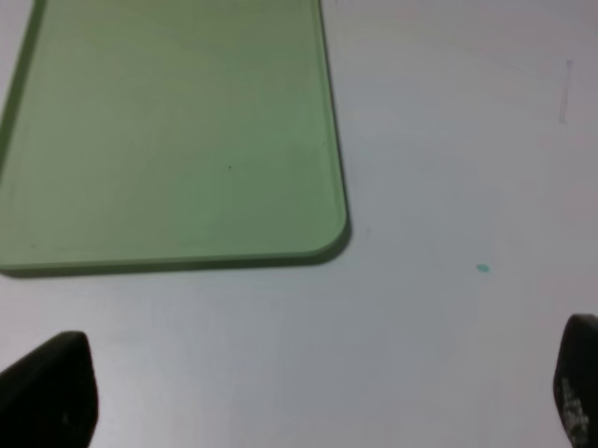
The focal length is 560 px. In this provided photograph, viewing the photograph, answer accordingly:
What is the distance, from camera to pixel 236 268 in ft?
1.282

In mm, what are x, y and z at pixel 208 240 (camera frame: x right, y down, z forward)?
(-67, 9, 401)

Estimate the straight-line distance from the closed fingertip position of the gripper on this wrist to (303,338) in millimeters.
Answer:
244

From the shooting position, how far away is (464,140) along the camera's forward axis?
0.462 meters

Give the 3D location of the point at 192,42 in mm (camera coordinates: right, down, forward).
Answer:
(-100, -167, 513)

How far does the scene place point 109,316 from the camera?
36.8cm

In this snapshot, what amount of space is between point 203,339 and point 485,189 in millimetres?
238

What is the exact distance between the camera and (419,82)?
1.630ft

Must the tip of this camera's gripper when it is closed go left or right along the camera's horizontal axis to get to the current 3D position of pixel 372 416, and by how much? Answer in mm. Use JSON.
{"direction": "right", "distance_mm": 37}

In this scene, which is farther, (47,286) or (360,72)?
(360,72)

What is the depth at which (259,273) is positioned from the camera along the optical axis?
1.275 feet

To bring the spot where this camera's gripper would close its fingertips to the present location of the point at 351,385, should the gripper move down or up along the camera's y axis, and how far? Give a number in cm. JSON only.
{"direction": "down", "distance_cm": 6.6}

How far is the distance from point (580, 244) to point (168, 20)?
0.400m

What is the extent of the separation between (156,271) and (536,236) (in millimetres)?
271

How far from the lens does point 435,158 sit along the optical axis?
451 mm

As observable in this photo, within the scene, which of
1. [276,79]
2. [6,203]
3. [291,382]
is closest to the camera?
[291,382]

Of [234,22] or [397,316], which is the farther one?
[234,22]

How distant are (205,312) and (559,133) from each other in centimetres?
32.0

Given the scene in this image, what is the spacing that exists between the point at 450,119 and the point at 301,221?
0.536 ft

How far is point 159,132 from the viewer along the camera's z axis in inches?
17.87

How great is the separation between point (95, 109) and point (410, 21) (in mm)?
298

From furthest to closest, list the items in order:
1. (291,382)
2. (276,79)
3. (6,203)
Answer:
(276,79)
(6,203)
(291,382)

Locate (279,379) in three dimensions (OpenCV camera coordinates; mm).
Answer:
(-15, 93, 350)

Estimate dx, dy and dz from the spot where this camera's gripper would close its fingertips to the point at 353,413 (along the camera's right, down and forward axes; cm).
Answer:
(2.6, 8.1, 21.6)

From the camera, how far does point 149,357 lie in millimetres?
355

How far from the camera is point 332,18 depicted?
54.1 centimetres

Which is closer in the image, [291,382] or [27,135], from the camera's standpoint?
[291,382]
